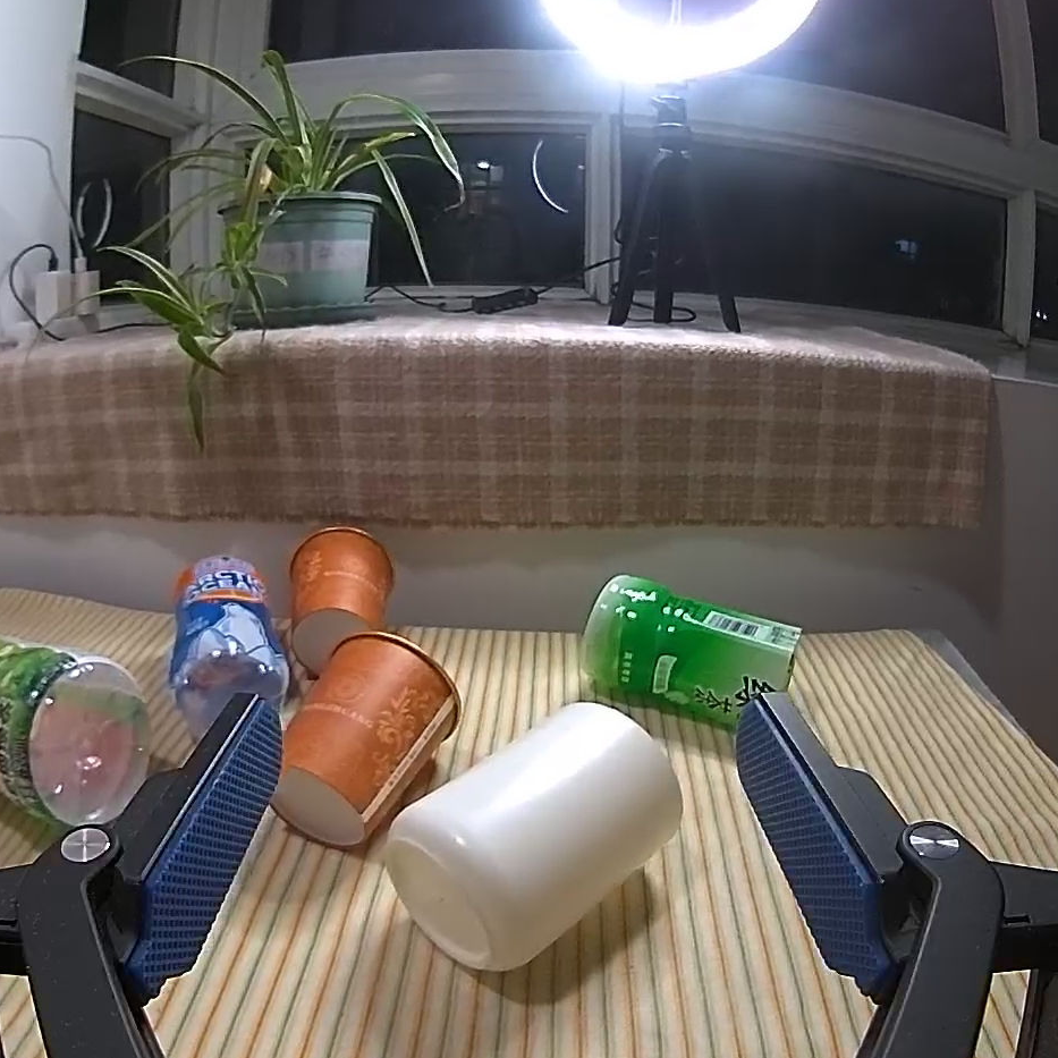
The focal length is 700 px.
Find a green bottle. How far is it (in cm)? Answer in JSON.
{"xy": [658, 648], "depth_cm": 36.5}
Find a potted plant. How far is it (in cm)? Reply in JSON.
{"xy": [293, 155], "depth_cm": 53.8}
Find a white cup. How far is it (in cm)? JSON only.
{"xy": [494, 862], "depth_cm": 19.9}
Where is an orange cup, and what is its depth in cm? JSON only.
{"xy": [381, 709], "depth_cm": 29.0}
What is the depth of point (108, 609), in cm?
47.6
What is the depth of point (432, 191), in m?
1.150
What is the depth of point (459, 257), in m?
1.188
